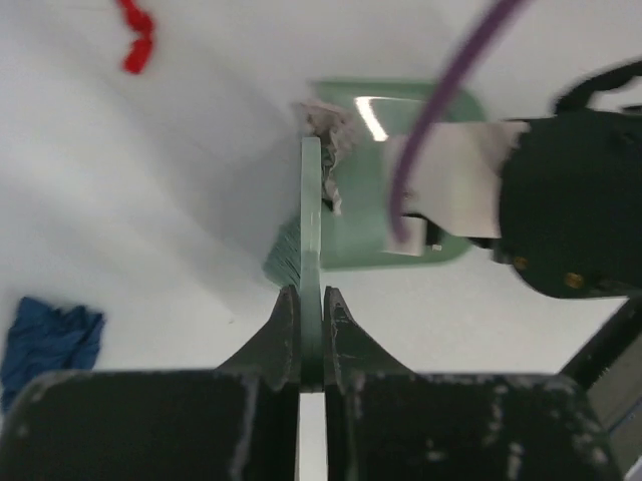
Out of the point at [416, 105] and the point at [175, 21], the one further from the camera is the point at [416, 105].
The distance separating the point at [263, 271] and the point at [416, 105] is roughly 176mm.
Relative to the camera, the point at [349, 139] sits at a depth of 296mm.
